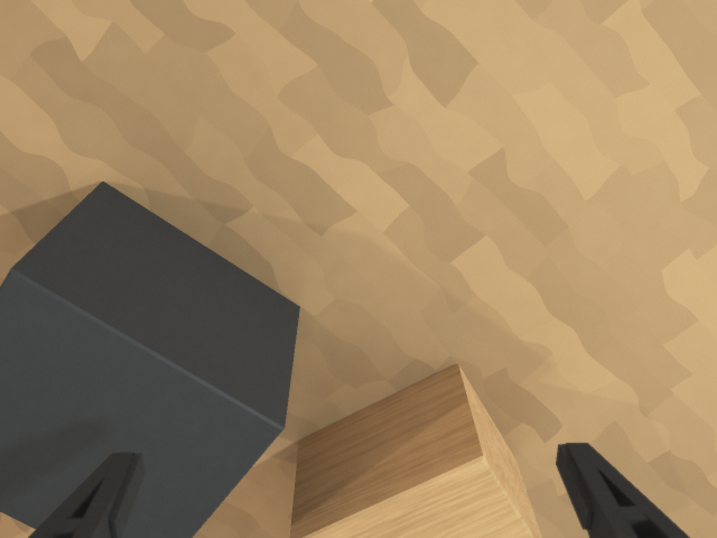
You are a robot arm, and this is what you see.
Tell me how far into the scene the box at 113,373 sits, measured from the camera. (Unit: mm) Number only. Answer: 202
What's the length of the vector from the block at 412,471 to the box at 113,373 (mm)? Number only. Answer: 110
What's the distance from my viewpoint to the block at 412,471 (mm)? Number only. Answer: 254
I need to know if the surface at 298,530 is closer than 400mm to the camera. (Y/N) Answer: Y
